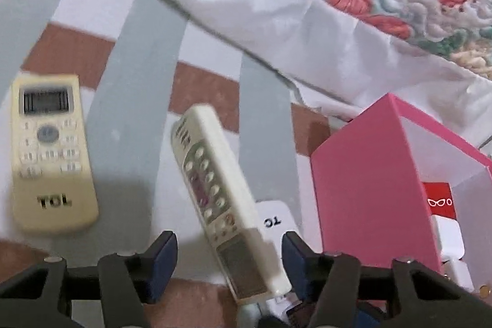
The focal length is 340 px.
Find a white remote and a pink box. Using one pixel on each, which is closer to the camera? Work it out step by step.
White remote: at (218, 190), depth ≈ 22.0 cm
Pink box: at (370, 170), depth ≈ 25.3 cm
Comparison: 22.0 < 25.3
Closer to the camera: white remote
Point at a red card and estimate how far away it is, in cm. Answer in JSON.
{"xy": [439, 198], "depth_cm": 39.0}
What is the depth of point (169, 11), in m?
0.320
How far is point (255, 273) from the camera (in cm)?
20.0
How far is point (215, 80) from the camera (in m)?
0.326
